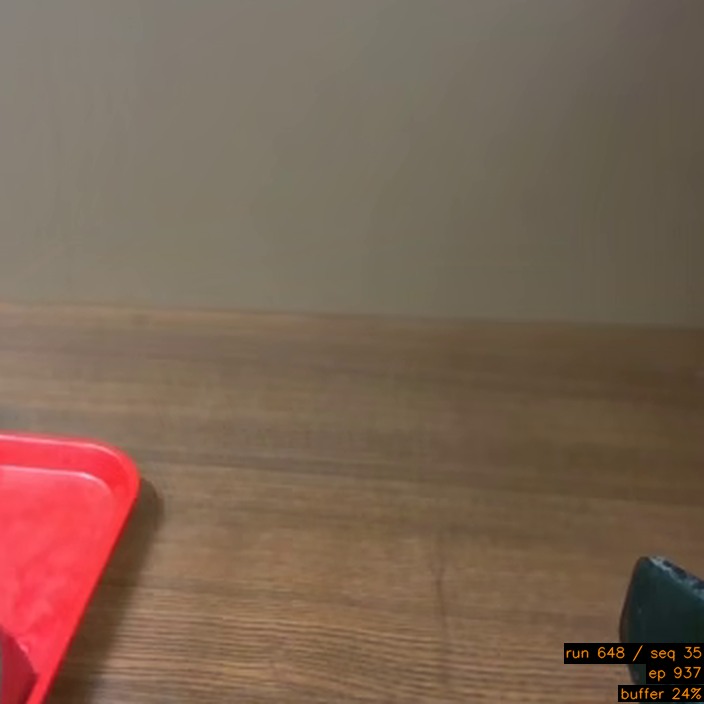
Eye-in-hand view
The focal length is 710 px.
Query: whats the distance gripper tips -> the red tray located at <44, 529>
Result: 30.4 cm.
